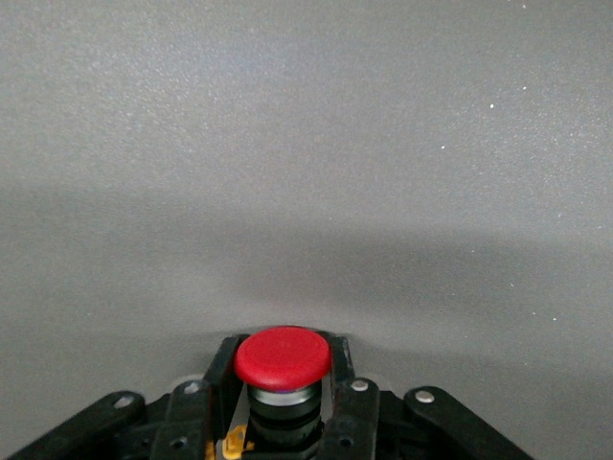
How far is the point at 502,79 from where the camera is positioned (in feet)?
0.489

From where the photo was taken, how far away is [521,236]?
6.26 inches

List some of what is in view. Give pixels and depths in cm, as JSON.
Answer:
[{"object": "red-capped button", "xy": [283, 356], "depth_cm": 14.0}]

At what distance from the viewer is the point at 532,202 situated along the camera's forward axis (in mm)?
157

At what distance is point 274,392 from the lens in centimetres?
13.2

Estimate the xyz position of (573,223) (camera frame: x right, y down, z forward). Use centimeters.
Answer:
(11.4, -0.4, 15.9)

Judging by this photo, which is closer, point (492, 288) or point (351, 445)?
point (351, 445)

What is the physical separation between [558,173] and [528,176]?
0.043 ft

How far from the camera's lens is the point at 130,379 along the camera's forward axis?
0.167 m

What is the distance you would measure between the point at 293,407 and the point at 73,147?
0.135 m

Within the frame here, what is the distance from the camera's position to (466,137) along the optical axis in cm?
15.2

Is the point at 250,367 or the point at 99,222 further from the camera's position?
the point at 99,222

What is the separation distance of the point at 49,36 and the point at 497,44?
0.581 ft

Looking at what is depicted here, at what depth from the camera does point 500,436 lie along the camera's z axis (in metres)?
0.092

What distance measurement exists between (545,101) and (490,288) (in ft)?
0.266

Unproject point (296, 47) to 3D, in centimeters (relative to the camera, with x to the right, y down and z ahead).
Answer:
(-0.5, -7.4, 14.6)

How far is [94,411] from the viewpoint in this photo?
10.5 centimetres

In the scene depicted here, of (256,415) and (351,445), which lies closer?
(351,445)
